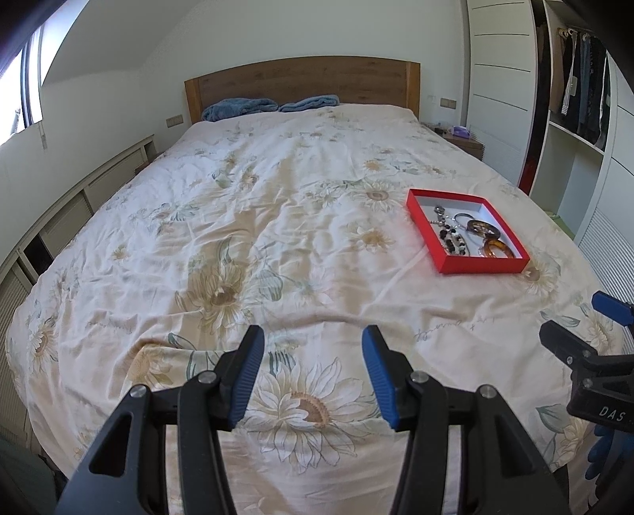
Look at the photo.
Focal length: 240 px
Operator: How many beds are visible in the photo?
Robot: One bed
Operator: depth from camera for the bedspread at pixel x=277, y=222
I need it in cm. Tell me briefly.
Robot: The camera is 46.6 cm from the bedspread at pixel x=277, y=222.
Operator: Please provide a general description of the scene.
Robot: The photo shows a bedroom with a large bed covered by a pale floral bedspread, on which an open red box of what appears to be jewellery rests. A window is on the left, and an open wardrobe with hanging clothes is on the right. Black gripper fingers with blue pads are visible in the foreground.
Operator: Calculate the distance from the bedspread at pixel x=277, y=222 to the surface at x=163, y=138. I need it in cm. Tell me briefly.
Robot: Approximately 206.7 cm.
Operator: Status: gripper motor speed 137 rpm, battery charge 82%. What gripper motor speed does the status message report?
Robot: The reported gripper motor speed is 137 rpm.
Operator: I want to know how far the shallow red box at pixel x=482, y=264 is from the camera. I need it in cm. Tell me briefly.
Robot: Roughly 32.3 cm.
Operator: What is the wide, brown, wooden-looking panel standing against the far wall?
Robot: It is the headboard of the bed.
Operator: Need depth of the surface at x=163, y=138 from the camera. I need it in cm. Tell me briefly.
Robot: Estimated at 167.0 cm.
